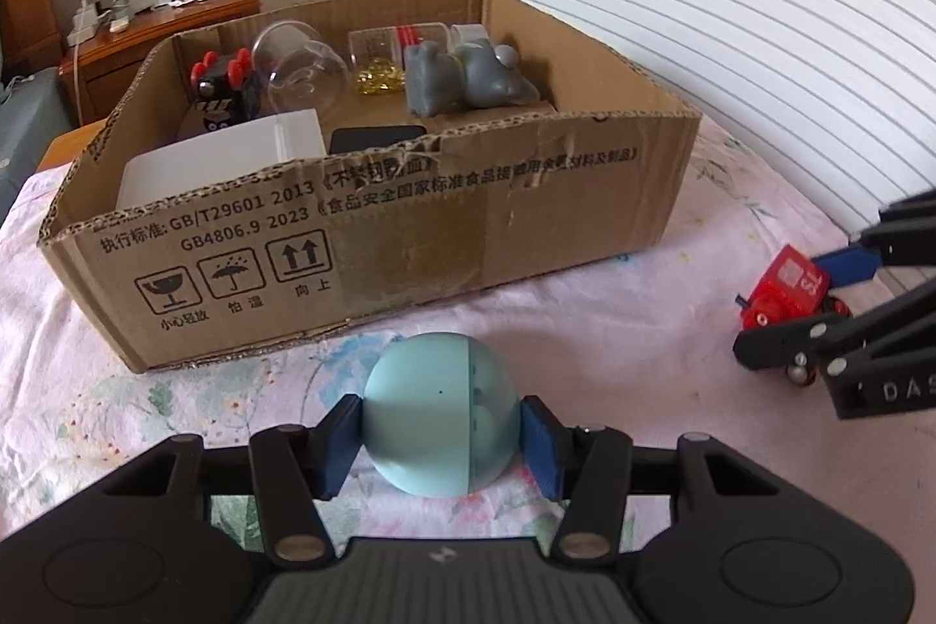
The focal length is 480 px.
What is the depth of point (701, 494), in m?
0.070
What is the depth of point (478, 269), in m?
0.186
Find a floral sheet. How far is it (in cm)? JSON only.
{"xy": [92, 420], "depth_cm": 15.2}
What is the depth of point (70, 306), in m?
0.195
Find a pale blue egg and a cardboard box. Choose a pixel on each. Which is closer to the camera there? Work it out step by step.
Pale blue egg: at (442, 414), depth ≈ 13.2 cm
Cardboard box: at (384, 245), depth ≈ 16.3 cm
Compare the depths: 13.2 < 16.3
Answer: pale blue egg
